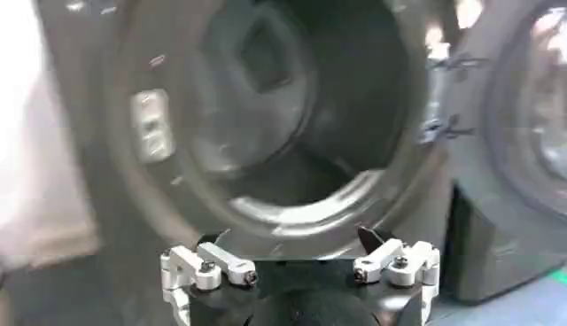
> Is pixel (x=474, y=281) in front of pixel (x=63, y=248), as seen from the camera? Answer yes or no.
Yes.
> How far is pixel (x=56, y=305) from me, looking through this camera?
~871 mm.
